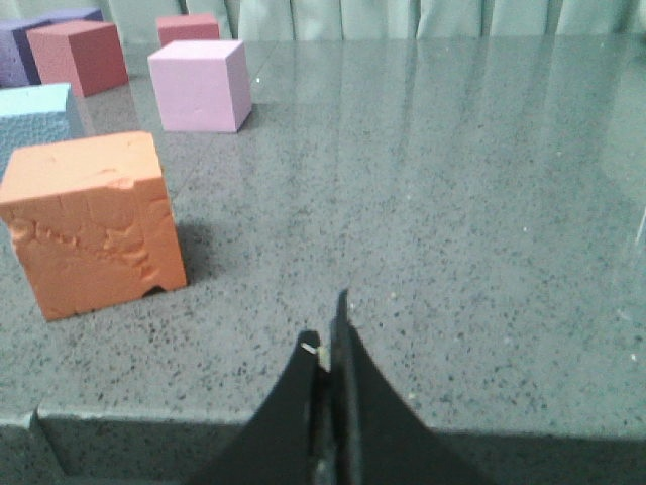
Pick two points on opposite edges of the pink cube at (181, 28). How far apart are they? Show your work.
True size ≈ 6.0 cm
Edge pixels: (158, 32), (217, 24)
Size in pixels = √((217 − 158)² + (32 − 24)²) = 60 px
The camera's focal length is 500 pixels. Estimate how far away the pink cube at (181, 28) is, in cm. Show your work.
Distance from the camera = focal length × true size ÷ size in pixels = 500 × 6.0 ÷ 60 = 50.0 cm
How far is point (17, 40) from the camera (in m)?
0.53
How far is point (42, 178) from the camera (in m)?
0.21
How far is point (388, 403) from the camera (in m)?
0.08
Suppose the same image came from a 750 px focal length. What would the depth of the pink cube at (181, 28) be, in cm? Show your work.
Distance from the camera = focal length × true size ÷ size in pixels = 750 × 6.0 ÷ 60 = 75.0 cm
